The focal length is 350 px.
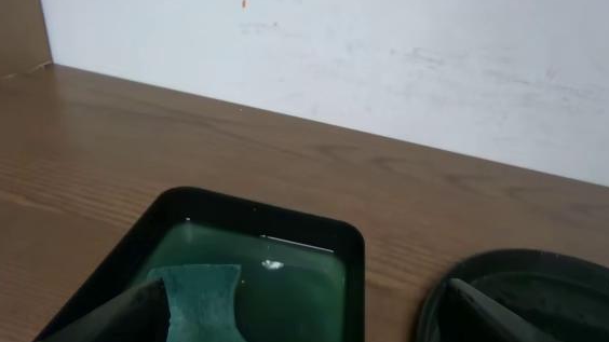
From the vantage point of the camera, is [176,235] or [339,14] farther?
[339,14]

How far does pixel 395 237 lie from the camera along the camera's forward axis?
0.387m

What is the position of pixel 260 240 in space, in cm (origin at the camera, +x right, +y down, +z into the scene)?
(-4.3, 6.7, 34.1)

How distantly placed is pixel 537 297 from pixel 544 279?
3.3cm

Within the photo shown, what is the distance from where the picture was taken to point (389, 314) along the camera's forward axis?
0.297 m

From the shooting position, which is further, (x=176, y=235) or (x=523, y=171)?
(x=523, y=171)

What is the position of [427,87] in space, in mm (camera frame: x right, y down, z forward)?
(195, -132, 559)

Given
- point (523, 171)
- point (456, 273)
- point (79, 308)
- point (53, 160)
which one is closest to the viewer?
point (79, 308)

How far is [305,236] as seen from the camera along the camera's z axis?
339 mm

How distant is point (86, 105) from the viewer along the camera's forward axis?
53.2 centimetres

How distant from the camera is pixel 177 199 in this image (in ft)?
1.075

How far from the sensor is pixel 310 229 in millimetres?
335

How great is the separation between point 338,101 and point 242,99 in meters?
0.169

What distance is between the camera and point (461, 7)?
49.5 centimetres

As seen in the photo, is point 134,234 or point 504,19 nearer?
point 134,234

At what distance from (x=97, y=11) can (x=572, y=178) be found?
86.2 centimetres

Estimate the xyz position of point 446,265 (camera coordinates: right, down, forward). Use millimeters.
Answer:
(147, 99, 362)

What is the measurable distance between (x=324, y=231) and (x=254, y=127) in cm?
28.1

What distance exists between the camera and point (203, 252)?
317mm

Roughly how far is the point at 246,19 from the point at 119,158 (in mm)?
286

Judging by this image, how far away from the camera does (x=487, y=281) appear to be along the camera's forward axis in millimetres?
339

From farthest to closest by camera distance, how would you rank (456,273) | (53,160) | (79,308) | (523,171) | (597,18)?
(523,171) > (597,18) > (53,160) > (456,273) > (79,308)

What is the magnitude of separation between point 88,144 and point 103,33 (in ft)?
0.892
